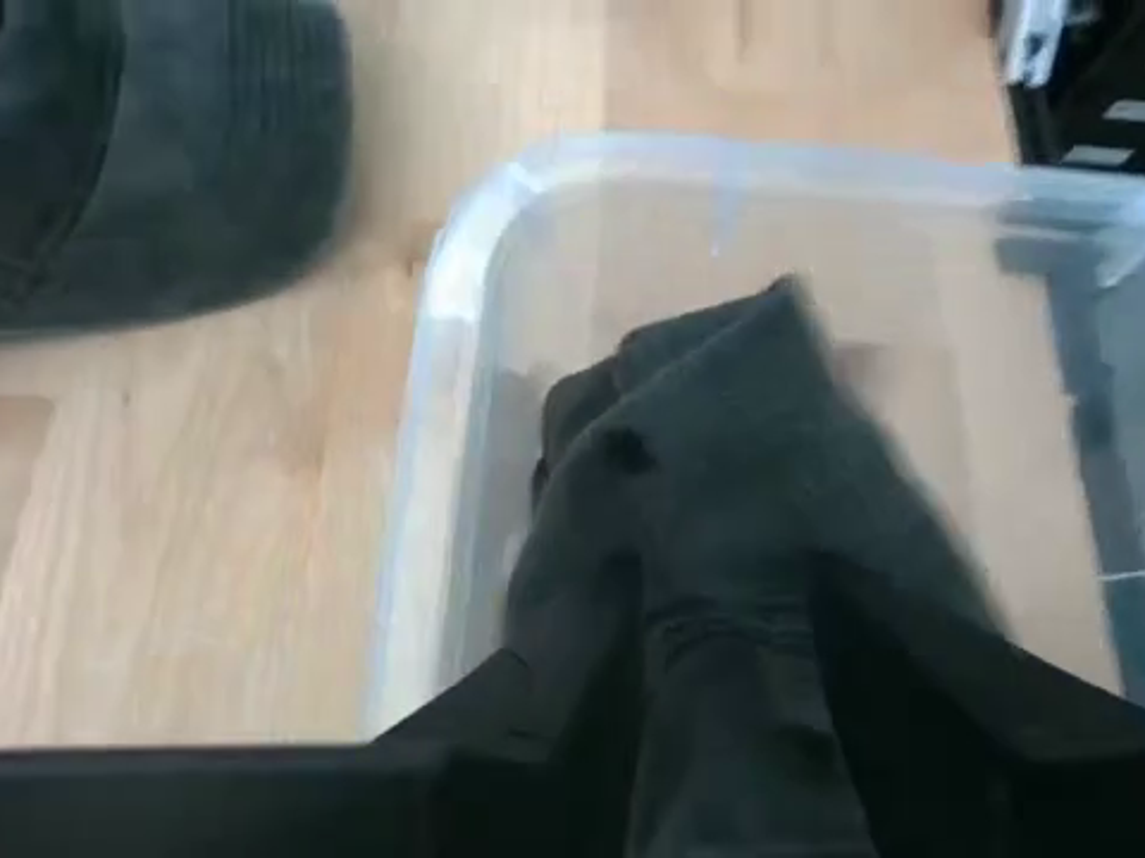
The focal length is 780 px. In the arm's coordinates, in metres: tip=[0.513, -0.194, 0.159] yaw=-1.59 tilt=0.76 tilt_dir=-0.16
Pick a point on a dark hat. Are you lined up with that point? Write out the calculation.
Dark hat: pixel (113, 132)
Going straight down, the gripper lands at: (716, 574)
Gap right in the picture ≈ -0.172 m
Gap up in the picture ≈ 0.164 m
Picture right, in the arm's axes = (cos(yaw), sin(yaw)) = (cos(-1.59), sin(-1.59)) = (-0.019, -1.000)
Picture up, in the arm's axes = (-sin(yaw), cos(yaw)) = (1.000, -0.019)
Move = gap right × picture right + gap up × picture up = -0.172 × (-0.019, -1.000) + 0.164 × (1.000, -0.019) = (0.167, 0.169) m
New position = tip + move = (0.513, -0.194) + (0.167, 0.169) = (0.680, -0.025) m
Distance to move = √(0.167² + 0.169²) = 0.238 m
Lined up (within 0.02 m)? 0.238 ≥ 0.02, so no
